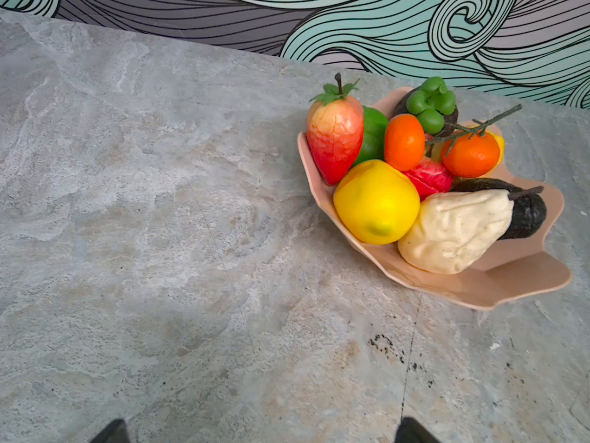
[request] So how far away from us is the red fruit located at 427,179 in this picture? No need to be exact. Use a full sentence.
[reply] The estimated depth of the red fruit located at 427,179 from the camera is 31 cm.
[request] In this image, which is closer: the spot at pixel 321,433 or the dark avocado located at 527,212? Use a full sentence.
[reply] From the camera's viewpoint, the closer of the spot at pixel 321,433 and the dark avocado located at 527,212 is the spot at pixel 321,433.
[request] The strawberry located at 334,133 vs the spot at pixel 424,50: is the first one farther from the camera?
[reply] nope
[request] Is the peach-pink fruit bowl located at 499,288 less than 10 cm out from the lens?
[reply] nope
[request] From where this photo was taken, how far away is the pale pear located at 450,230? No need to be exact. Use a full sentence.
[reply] Measured from the camera, the pale pear located at 450,230 is 26 cm away.
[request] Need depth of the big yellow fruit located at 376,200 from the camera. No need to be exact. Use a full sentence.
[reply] The big yellow fruit located at 376,200 is at a depth of 26 cm.
